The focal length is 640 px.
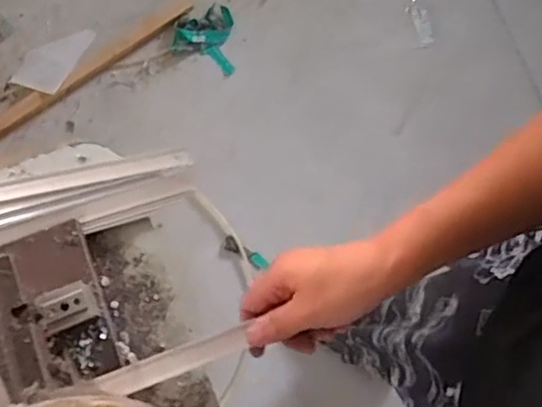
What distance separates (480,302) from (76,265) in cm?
33.1

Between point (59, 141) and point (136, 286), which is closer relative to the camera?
point (136, 286)

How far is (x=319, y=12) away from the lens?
1.606 metres

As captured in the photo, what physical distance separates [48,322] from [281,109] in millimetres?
1146

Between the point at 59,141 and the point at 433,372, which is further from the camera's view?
the point at 59,141

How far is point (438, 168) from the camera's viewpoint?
1.542 m

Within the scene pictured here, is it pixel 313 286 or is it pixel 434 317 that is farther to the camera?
pixel 434 317

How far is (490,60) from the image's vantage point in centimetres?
156.8

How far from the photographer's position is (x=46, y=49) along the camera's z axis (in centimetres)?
151.6

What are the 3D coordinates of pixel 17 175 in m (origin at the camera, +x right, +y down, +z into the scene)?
(-0.237, -0.025, 0.579)

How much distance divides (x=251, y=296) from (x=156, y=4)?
4.057 feet

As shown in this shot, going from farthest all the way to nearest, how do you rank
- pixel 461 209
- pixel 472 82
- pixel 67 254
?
pixel 472 82
pixel 67 254
pixel 461 209

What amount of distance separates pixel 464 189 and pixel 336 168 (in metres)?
1.105

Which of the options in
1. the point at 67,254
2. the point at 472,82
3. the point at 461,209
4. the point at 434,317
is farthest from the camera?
the point at 472,82

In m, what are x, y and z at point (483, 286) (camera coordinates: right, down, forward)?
(0.172, 0.066, 0.569)

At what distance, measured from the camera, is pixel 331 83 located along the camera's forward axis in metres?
1.559

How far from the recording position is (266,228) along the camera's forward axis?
1596 millimetres

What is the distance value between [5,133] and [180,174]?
3.378 feet

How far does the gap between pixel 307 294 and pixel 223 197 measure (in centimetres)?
110.2

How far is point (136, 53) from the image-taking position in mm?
1557

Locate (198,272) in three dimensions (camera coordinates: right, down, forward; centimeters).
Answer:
(-16.0, 14.7, 141.1)

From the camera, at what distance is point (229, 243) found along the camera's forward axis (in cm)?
148.1

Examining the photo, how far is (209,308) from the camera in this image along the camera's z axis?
4.589ft
